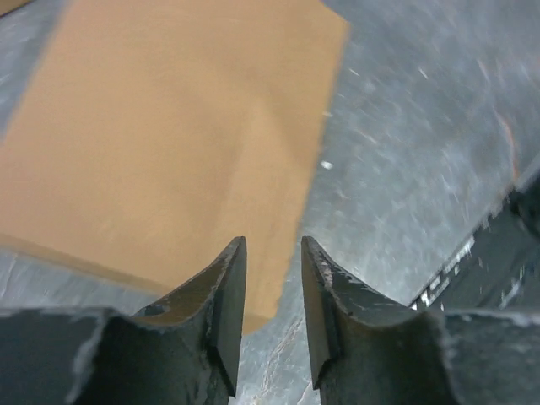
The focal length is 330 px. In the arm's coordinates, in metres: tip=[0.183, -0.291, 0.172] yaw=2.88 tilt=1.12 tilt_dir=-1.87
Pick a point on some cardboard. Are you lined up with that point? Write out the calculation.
Cardboard: pixel (164, 132)
Spot straight below the gripper: (261, 258)
Error right in the picture ≈ -0.071 m
Error up in the picture ≈ 0.089 m
Picture right, in the arm's axes = (cos(yaw), sin(yaw)) = (cos(2.88), sin(2.88)) = (-0.966, 0.259)
Picture up, in the arm's axes = (-sin(yaw), cos(yaw)) = (-0.259, -0.966)
Move = error right × picture right + error up × picture up = -0.071 × (-0.966, 0.259) + 0.089 × (-0.259, -0.966) = (0.046, -0.104) m
Goal = tip + move = (0.183, -0.291) + (0.046, -0.104) = (0.229, -0.395) m
Distance to move = √(0.046² + (-0.104)²) = 0.114 m
Lined up (within 0.02 m)? 0.114 ≥ 0.02, so no
